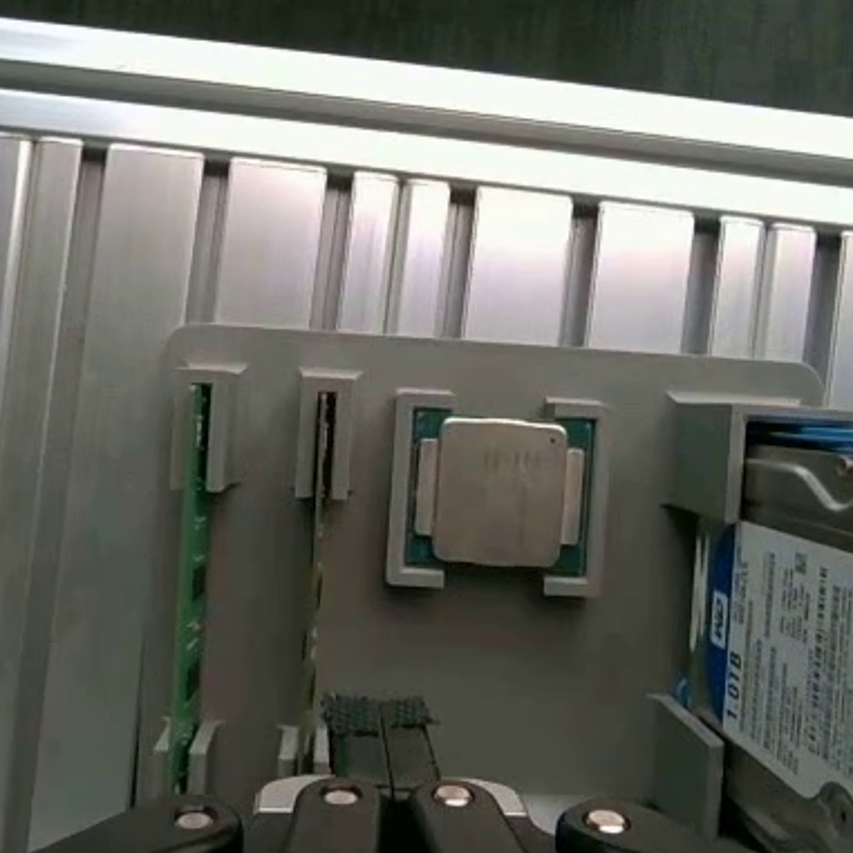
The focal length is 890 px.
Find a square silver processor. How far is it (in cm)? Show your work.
Location: (502, 466)
Edge pixels: (495, 565), (504, 420)
Size in the image = √((504 - 495)² + (565 - 420)²) = 145 px
True size ≈ 4.3 cm
Depth = focal length × true size / size in the image = 890 × 4.3 / 145 = 26.4 cm
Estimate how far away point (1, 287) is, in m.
0.281
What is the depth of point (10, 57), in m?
0.282
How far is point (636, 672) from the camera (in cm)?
27.5
